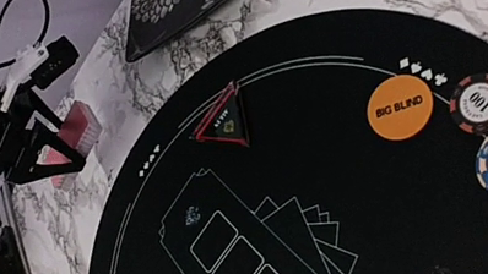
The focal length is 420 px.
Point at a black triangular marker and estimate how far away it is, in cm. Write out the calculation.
Location: (223, 124)
Endpoints: (221, 142), (226, 88)
Size in pixels = sqrt((226 - 221)^2 + (142 - 88)^2) = 54 px
True size ≈ 5.2 cm
Depth = focal length * true size / size in pixels = 420 * 5.2 / 54 = 40.4 cm
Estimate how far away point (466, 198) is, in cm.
23.3
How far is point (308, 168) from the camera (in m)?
0.313
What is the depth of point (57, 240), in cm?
48.8
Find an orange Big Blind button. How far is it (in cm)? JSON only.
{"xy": [401, 102], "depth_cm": 28.6}
